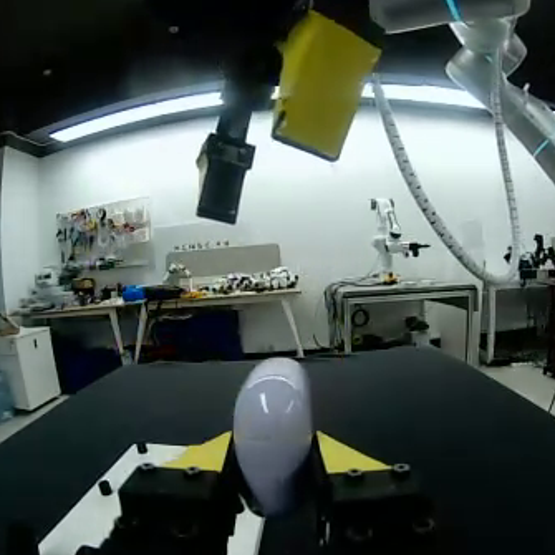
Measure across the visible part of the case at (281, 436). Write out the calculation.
Physical size ~ 2.3 cm
Opposite edges: (232, 436), (312, 436)
Size in the image = 312 - 232 = 80 px
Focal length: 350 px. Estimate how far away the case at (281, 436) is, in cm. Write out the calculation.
Depth = focal length * physical size / size in the image = 350 * 2.3 / 80 = 10.1 cm
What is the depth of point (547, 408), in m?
1.644
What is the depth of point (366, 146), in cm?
300.7
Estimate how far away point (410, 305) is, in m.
3.123
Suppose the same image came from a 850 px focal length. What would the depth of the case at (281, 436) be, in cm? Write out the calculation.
Depth = focal length * physical size / size in the image = 850 * 2.3 / 80 = 24.4 cm
